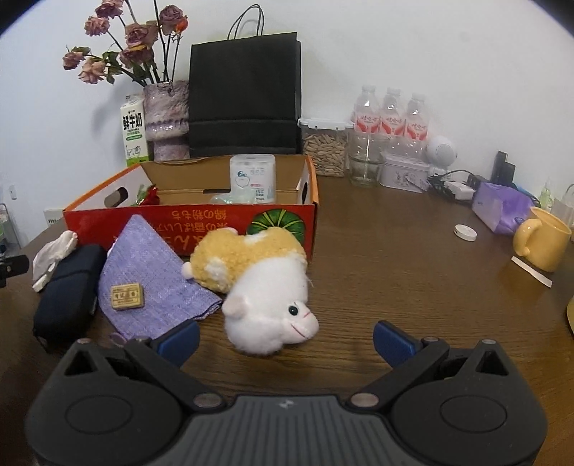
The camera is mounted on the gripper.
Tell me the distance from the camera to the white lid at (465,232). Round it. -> 36 centimeters
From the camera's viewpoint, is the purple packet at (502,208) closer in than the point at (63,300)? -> nope
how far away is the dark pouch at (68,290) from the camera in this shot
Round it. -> 20 centimeters
